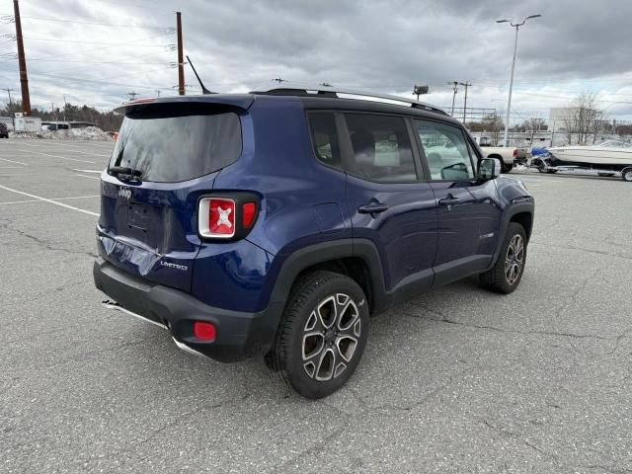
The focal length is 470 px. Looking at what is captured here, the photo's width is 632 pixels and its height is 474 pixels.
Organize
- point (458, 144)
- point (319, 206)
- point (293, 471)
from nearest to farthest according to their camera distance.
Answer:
1. point (293, 471)
2. point (319, 206)
3. point (458, 144)

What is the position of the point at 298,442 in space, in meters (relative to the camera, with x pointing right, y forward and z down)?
(-0.09, 2.41, 1.05)

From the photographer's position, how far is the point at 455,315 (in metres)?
4.11

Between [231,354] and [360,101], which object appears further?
[360,101]

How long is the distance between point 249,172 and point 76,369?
5.96 feet

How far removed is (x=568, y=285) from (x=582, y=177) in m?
20.5

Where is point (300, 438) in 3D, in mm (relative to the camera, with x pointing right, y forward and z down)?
(-79, 2439, 1044)

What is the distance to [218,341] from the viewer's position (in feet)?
7.88

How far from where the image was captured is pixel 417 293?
3480mm

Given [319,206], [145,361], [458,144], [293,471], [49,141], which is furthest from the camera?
[49,141]

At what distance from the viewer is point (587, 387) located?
2953 millimetres

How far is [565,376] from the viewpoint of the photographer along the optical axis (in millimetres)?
3082

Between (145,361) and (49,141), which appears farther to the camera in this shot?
(49,141)

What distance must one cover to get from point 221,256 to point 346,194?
2.81 feet

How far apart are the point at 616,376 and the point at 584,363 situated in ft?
0.69

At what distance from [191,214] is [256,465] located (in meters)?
1.26

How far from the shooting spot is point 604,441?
2.43 meters

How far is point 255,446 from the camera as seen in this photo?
2.37 metres

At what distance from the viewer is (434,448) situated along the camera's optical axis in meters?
2.37

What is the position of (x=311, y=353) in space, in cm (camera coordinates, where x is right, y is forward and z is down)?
(-3, 273, 67)

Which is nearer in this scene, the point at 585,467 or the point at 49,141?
the point at 585,467

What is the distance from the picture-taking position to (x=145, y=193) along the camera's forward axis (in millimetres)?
2688

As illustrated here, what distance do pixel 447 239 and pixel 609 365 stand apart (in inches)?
54.4
